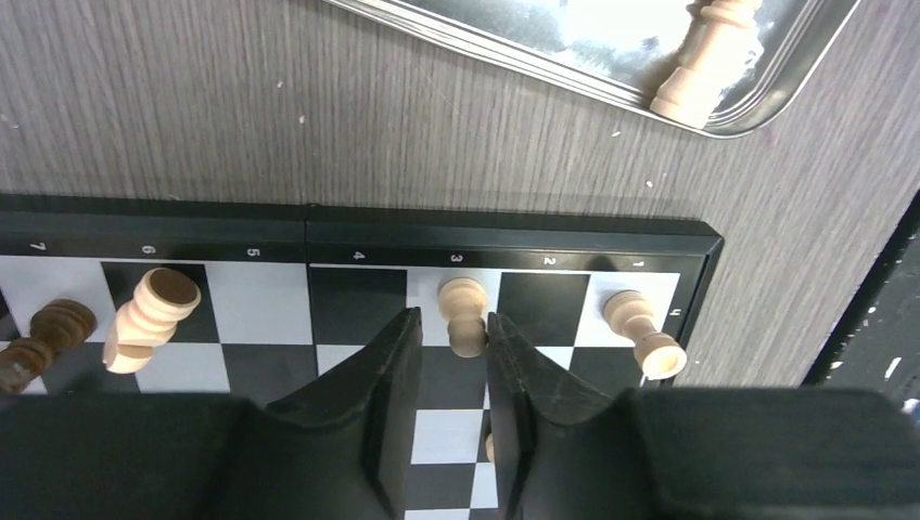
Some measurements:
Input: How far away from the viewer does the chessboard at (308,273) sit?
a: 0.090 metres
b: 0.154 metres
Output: b
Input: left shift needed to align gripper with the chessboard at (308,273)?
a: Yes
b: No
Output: a
